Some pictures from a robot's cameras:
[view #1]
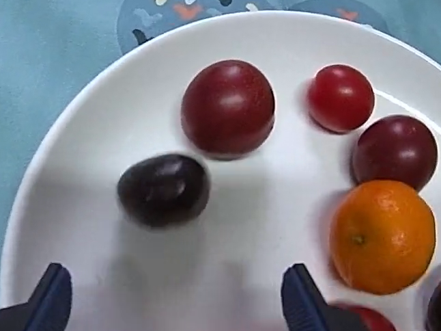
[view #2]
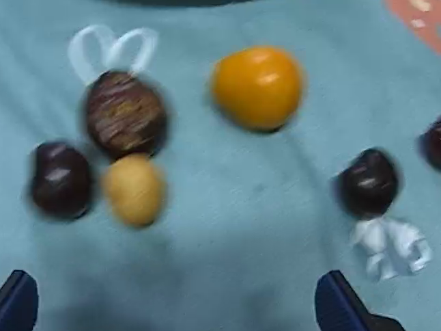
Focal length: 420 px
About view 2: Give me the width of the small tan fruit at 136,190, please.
0.025 meters
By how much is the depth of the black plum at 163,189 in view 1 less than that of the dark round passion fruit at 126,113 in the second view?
0.028 meters
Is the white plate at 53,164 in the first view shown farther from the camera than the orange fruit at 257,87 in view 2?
no
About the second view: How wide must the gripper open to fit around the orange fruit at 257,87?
0.042 meters
